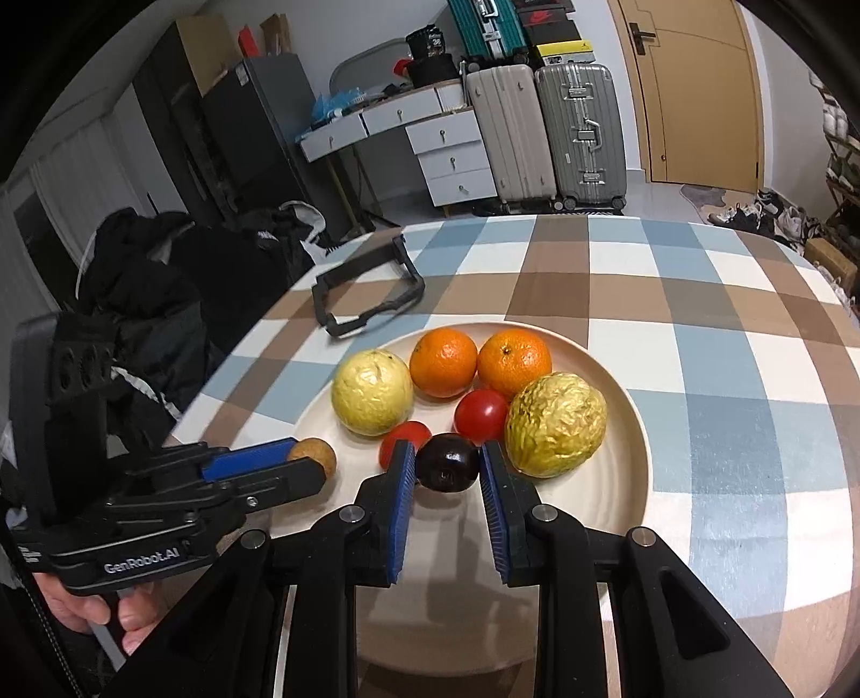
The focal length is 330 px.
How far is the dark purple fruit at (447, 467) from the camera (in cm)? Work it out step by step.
Actual span ≈ 2.3 cm
Opposite edges: (447, 433), (447, 492)
Apparent span = 492 - 433 = 59 px
Distance = focal length · actual span / apparent span = 330 · 2.3 / 59 = 12.9 cm
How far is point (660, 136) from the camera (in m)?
1.230
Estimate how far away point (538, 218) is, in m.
0.365
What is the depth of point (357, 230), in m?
1.928
